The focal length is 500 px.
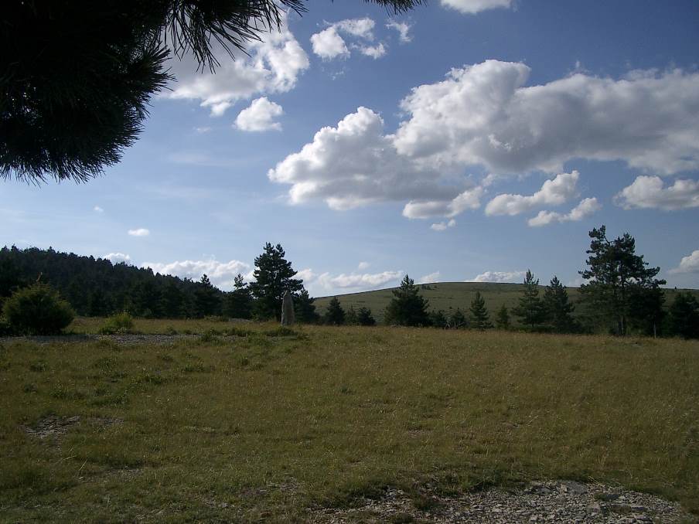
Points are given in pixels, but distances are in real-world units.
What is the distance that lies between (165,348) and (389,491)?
975 centimetres

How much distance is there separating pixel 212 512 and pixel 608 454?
208 inches

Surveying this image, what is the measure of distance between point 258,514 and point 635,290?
4954cm

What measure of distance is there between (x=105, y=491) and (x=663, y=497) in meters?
5.77

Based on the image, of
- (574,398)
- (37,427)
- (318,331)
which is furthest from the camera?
(318,331)

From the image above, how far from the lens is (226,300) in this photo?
57.3 meters

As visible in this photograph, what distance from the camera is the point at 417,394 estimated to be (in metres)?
9.75

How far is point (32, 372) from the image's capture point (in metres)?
9.96

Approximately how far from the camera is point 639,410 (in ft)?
29.5

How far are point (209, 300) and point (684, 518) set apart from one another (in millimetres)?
53158

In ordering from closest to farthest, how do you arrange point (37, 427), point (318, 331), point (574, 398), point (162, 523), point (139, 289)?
point (162, 523)
point (37, 427)
point (574, 398)
point (318, 331)
point (139, 289)

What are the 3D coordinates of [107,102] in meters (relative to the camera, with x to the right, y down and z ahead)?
(-1.87, -1.23, 3.88)

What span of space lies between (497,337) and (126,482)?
15.5 meters

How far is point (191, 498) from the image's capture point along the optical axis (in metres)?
4.72

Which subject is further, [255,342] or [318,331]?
[318,331]

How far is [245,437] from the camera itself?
6934mm

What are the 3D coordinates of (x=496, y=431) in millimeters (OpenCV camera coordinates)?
(2240, 2581, 7637)

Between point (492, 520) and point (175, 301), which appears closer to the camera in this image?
point (492, 520)

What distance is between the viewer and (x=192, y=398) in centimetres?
895

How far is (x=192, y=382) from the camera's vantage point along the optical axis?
10.2 metres

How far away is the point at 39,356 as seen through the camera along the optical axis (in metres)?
11.2

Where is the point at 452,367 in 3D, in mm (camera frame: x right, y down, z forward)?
(2571, 2629, 12508)

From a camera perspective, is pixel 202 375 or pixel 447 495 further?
pixel 202 375
